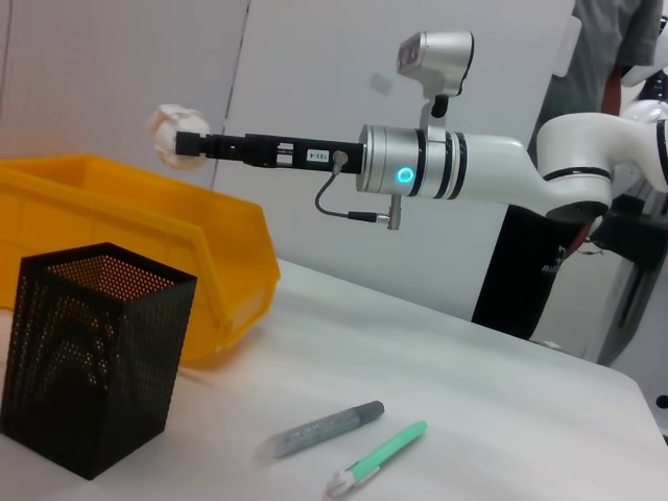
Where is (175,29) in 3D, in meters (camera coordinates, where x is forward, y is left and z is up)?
(0.703, 0.166, 0.245)

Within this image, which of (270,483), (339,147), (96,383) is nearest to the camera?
(96,383)

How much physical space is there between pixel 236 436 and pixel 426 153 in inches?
11.42

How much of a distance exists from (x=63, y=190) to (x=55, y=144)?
11.4 cm

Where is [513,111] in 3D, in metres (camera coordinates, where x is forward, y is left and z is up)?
(0.811, -0.236, 0.180)

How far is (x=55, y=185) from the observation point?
485mm

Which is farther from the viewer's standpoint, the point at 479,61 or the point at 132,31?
the point at 479,61

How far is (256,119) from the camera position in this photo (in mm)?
871

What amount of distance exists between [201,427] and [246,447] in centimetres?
3.5

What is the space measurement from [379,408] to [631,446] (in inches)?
10.02

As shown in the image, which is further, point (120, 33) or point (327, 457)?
point (120, 33)

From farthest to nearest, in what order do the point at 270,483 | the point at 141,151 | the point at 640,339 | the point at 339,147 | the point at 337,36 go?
the point at 640,339
the point at 337,36
the point at 141,151
the point at 339,147
the point at 270,483

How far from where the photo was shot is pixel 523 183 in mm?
588

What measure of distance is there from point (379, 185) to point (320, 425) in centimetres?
22.5

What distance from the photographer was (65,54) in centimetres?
55.2

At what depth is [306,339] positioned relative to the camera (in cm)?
63.5

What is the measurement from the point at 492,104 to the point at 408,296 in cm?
27.7

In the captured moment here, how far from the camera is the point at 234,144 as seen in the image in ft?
1.823

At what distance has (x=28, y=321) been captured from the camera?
353 mm

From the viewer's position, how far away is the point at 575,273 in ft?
7.323

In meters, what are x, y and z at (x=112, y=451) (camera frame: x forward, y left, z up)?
(0.369, 0.124, -0.115)

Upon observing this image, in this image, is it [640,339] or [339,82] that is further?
[640,339]

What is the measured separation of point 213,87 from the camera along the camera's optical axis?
822mm
